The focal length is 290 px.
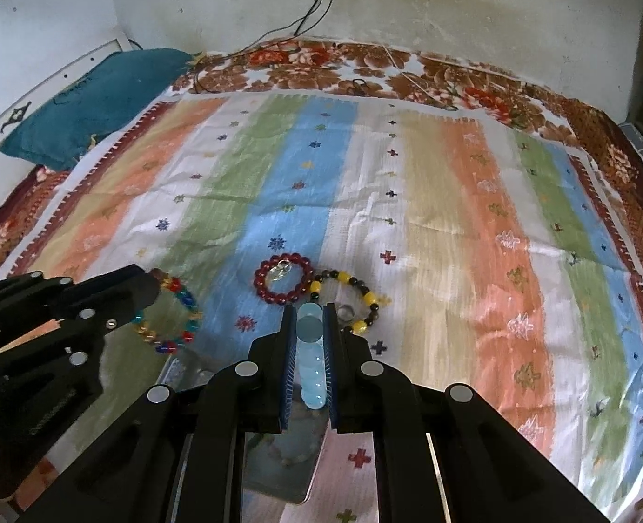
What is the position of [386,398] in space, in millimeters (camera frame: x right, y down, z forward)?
(17, 35, 66)

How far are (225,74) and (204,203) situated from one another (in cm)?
59.5

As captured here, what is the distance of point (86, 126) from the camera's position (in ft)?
1.67

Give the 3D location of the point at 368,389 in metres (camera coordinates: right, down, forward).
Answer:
(0.013, 0.036, 0.074)

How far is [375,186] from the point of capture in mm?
423

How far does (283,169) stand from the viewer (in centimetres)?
45.7

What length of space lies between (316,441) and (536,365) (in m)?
0.27

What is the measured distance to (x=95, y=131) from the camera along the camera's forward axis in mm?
531

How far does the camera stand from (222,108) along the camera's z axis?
0.61 metres

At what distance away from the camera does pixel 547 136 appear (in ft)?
1.82

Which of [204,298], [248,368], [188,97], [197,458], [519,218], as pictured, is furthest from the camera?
[188,97]

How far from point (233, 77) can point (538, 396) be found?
1.01 m

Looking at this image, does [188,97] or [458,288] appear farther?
[188,97]

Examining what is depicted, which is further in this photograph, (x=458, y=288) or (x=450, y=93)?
(x=450, y=93)

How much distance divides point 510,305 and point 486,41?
2.810 feet

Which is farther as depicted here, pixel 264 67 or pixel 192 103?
pixel 264 67

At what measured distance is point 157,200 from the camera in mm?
420

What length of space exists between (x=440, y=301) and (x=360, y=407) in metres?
0.27

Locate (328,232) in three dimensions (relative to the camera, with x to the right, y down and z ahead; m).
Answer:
(0.009, -0.038, 0.373)

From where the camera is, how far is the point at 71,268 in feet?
1.08

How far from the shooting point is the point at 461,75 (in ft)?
2.12

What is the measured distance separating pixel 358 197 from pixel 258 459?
1.171 ft

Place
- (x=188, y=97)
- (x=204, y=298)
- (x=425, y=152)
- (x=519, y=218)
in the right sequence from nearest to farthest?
(x=204, y=298) < (x=519, y=218) < (x=425, y=152) < (x=188, y=97)
